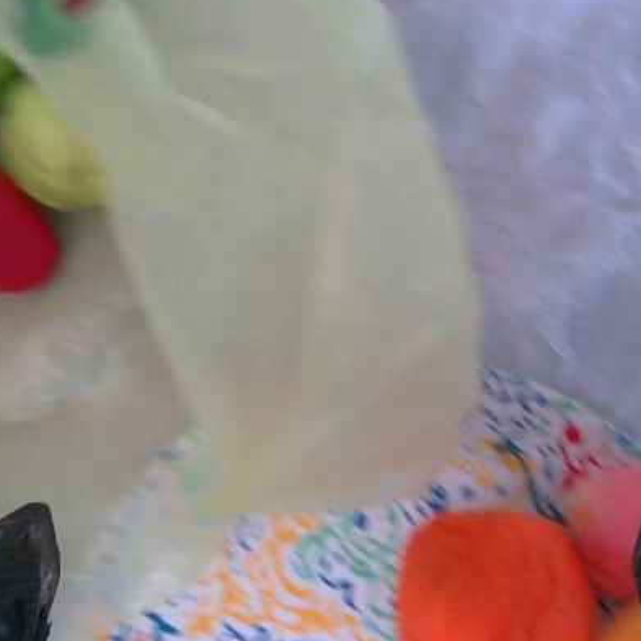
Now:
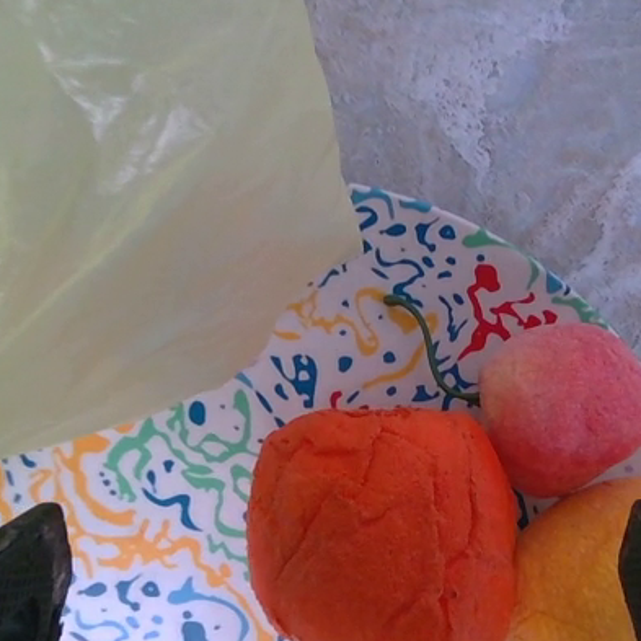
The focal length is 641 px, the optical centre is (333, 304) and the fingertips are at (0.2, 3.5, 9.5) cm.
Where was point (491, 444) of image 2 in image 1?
[574, 550]
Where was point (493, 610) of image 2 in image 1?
out of view
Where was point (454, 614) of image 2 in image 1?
out of view
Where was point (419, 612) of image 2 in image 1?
[515, 637]
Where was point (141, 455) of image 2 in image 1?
[319, 548]
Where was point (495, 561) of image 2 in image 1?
[571, 618]
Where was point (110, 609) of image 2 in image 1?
out of view
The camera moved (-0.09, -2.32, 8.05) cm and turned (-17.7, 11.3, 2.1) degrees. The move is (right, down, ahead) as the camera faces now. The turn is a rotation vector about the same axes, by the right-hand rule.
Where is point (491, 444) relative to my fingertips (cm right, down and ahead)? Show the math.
Match in image 1: (574, 550)
Lens distortion: small
With the camera's turn undone = (574, 550) rotated by (17.7, -11.3, -2.1) degrees = (431, 328)
Shift in y = 328 - 444 = -116 px
Pixels from centre = 328 - 304 = 24 px
Depth = (focal length * move down - pixels from centre * move ahead) / shift = (641 * (-2.32) - 24 * 8.05) / (-116) = (-1487.12 - 193.2) / (-116) = -1680.32 / (-116) = 14.5 cm
Right of the camera = (x - centre x) * depth / focal length = (491 - 333) * 14.5 / 641 = 3.6 cm
Down from the camera = (y - centre y) * depth / focal length = (444 - 304) * 14.5 / 641 = 3.2 cm
Offset = (right, down, depth) - fingertips = (3.6, 3.2, 14.5) - (0.2, 3.5, 9.5) = (3.4, -0.3, 5.0) cm
If I closed now, would that point be between the fingertips? no
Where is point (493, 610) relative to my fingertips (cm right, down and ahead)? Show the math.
Match in image 1: out of view, so can't triangulate
Depth by eye: about 11.9 cm
Right of the camera = (x - centre x) * depth / focal length = (493 - 333) * 11.9 / 641 = 3.0 cm
Down from the camera = (y - centre y) * depth / focal length = (610 - 304) * 11.9 / 641 = 5.7 cm
Offset = (right, down, depth) - fingertips = (3.0, 5.7, 11.9) - (0.2, 3.5, 9.5) = (2.8, 2.2, 2.4) cm
If I closed now, would that point be between the fingertips? no
